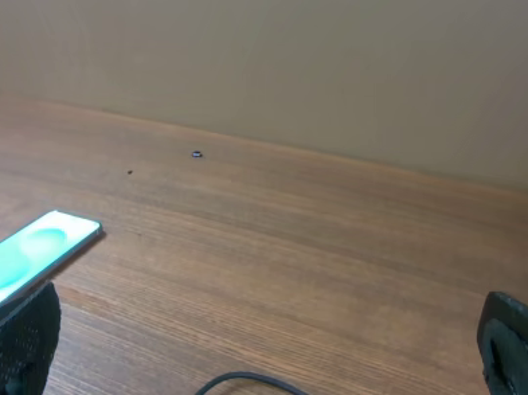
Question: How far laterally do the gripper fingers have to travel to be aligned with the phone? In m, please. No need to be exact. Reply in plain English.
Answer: 0.22 metres left or so.

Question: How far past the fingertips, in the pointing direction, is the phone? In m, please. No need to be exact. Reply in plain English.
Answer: The phone: 0.23 metres.

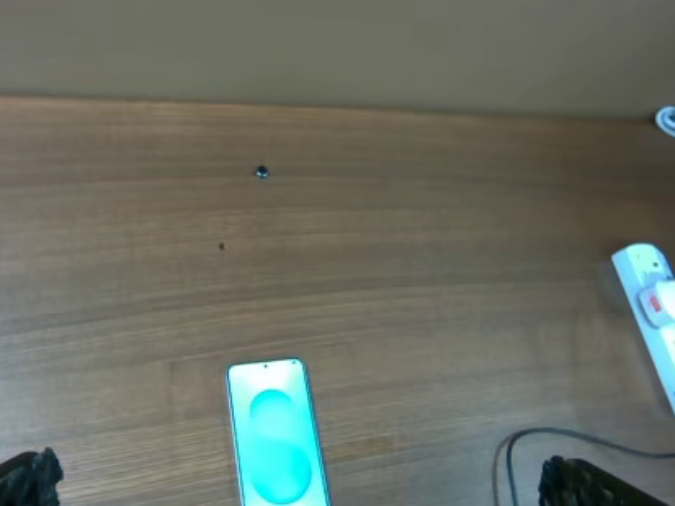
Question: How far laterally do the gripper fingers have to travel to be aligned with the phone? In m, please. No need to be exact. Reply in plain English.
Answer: 0.02 metres left or so.

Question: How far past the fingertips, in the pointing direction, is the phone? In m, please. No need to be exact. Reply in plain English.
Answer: The phone: 0.25 metres.

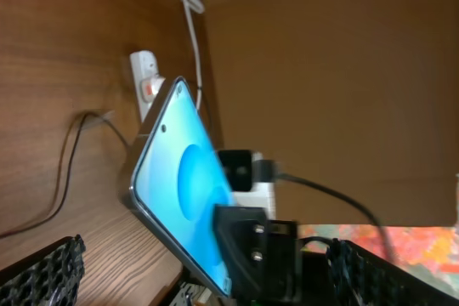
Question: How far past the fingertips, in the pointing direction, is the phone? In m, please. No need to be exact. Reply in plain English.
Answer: The phone: 0.04 metres.

